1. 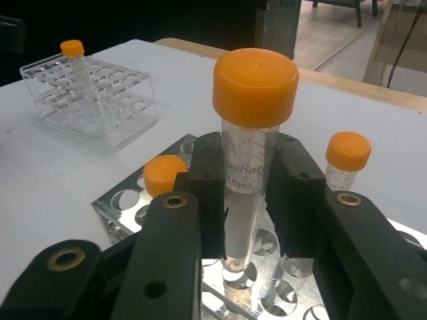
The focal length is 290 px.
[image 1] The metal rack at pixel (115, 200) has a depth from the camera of twenty centimetres.
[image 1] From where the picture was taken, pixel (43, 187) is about thirty-two centimetres away.
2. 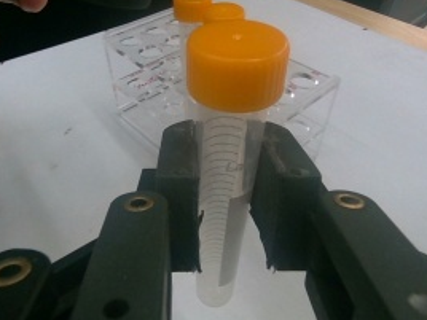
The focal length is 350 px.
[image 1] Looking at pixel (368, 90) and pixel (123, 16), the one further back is pixel (123, 16).
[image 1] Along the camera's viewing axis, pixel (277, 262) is sixteen centimetres out.
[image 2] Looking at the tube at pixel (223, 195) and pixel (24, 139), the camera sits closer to the tube at pixel (223, 195).
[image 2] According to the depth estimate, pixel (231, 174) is eight centimetres from the camera.
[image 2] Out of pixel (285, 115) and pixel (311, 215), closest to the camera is pixel (311, 215).
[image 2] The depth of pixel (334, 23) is forty-four centimetres.
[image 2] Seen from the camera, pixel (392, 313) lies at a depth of five centimetres.
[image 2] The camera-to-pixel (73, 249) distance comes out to twenty-one centimetres.
